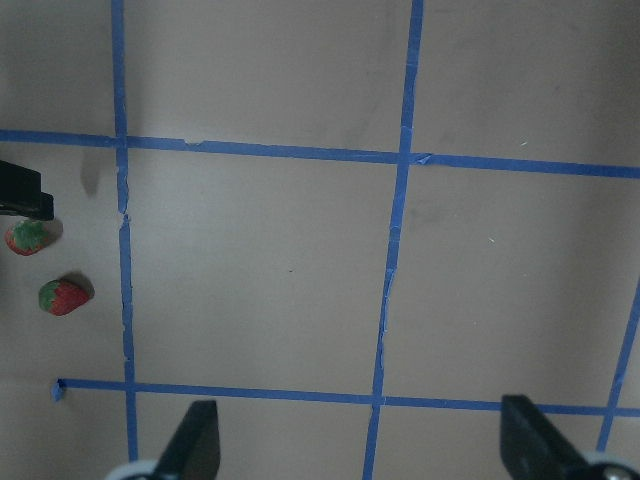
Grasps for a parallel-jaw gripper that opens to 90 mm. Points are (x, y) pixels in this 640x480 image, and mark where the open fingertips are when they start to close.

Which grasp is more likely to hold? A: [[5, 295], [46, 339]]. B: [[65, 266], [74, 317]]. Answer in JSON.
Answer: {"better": "B", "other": "misses"}

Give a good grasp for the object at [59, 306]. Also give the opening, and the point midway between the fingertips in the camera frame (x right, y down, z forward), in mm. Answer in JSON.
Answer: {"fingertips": [[47, 269], [87, 315]], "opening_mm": 54, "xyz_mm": [-231, 46, 422]}

